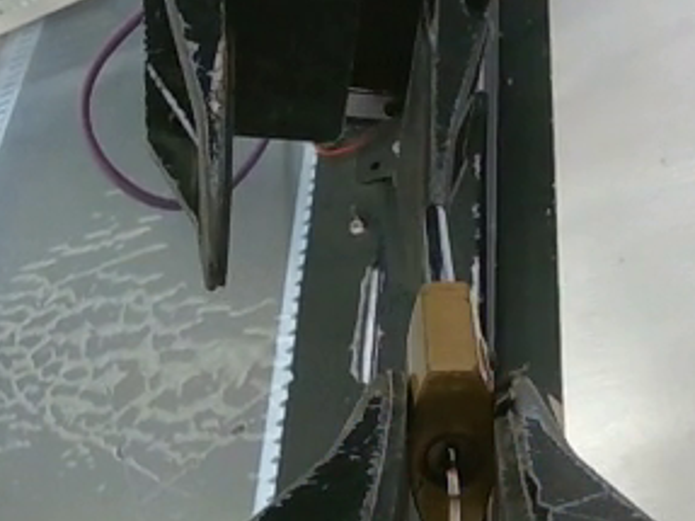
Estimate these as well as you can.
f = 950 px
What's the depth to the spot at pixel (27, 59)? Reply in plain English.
Depth: 91.2 centimeters.
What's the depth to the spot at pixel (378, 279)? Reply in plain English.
Depth: 52.7 centimeters.
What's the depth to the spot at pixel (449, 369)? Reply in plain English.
Depth: 13.1 centimeters.
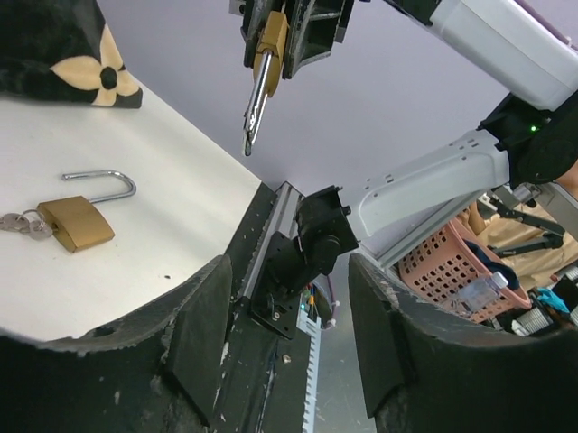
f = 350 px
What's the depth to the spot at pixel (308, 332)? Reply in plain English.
Depth: 48.1 centimeters.
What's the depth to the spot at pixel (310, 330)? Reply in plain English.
Depth: 48.5 centimeters.
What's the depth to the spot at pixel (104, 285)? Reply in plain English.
Depth: 32.7 centimeters.
